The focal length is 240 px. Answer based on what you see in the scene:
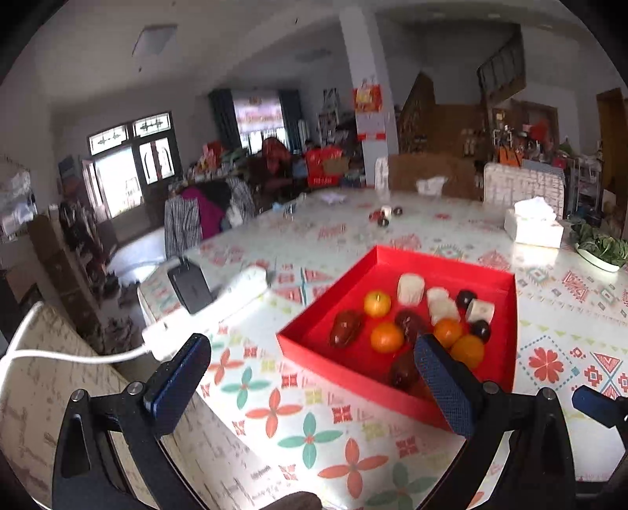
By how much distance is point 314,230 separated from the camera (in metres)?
0.591

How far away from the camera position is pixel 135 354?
0.252 m

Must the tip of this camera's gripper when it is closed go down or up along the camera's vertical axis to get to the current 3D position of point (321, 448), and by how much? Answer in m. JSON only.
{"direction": "down", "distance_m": 0.119}

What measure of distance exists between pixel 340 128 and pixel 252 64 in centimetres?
318.1

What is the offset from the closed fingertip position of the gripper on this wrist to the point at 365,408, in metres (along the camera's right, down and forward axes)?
(0.047, 0.096, 0.057)

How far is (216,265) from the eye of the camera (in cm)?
50.6

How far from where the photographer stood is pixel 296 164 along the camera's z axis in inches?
145.35

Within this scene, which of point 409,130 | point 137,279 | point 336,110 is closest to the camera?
point 137,279

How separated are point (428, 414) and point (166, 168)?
18.361ft

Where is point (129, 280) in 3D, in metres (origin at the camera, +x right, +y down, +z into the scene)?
(-2.251, 0.192, 2.325)

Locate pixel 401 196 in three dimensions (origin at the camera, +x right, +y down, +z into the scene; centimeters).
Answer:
(31.0, -23.8, 78.4)

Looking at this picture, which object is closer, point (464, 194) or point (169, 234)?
point (464, 194)

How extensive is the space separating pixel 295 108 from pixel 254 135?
1842 mm

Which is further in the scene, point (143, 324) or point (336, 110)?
point (336, 110)

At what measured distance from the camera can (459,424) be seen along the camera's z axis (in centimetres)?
5.7

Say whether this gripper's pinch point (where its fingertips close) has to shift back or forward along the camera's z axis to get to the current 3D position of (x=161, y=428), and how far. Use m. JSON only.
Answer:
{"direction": "back", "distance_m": 0.078}

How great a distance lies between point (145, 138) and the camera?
3596 millimetres

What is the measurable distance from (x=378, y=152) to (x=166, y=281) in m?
2.647

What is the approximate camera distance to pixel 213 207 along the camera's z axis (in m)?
1.017

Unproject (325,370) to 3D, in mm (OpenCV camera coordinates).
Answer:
(11, 101, 214)

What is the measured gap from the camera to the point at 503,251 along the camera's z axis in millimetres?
372

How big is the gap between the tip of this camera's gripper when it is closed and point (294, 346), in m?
0.110

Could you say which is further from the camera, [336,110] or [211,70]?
[336,110]

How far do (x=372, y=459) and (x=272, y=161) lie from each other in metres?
3.810

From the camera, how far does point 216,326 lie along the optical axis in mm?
321

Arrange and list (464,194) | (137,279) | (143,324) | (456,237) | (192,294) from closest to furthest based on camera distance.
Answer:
(192,294) < (456,237) < (464,194) < (143,324) < (137,279)

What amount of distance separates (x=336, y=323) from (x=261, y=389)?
0.358 feet
